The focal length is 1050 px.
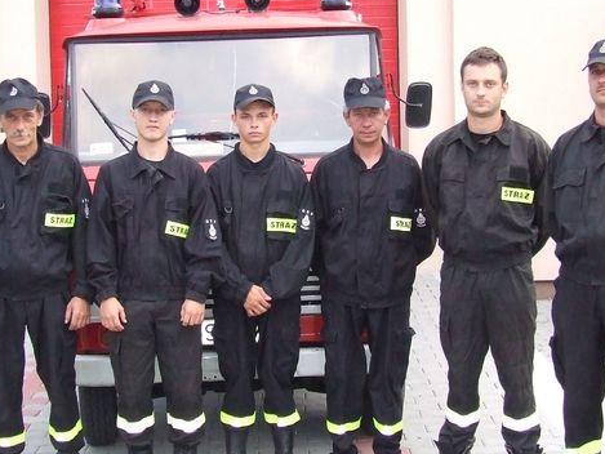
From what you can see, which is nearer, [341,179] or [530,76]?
[341,179]

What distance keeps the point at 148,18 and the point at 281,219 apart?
2019 mm

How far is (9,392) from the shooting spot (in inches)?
198

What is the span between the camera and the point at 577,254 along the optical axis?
178 inches

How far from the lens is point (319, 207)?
533 cm

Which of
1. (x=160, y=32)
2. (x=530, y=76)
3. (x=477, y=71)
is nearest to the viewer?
(x=477, y=71)

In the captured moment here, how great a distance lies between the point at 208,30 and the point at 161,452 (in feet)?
8.10

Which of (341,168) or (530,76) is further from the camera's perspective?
(530,76)

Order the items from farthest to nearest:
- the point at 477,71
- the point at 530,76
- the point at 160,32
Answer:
the point at 530,76
the point at 160,32
the point at 477,71

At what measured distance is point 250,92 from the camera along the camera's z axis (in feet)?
16.8

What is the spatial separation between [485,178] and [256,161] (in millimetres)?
1134

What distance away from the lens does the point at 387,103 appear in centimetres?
538

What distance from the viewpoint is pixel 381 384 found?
5.28 metres

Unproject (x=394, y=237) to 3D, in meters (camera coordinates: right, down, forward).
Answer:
(0.45, 0.05, 5.17)

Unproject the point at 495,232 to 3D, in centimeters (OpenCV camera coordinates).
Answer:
(89, 3, 484)

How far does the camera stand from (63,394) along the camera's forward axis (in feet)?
16.7

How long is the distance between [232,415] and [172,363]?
471mm

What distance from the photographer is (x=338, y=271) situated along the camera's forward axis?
5.21m

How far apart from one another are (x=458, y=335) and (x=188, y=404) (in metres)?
1.36

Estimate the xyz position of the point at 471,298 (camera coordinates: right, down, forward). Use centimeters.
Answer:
(79, 34, 495)

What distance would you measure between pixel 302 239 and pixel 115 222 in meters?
0.91

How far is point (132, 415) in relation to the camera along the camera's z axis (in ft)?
16.8
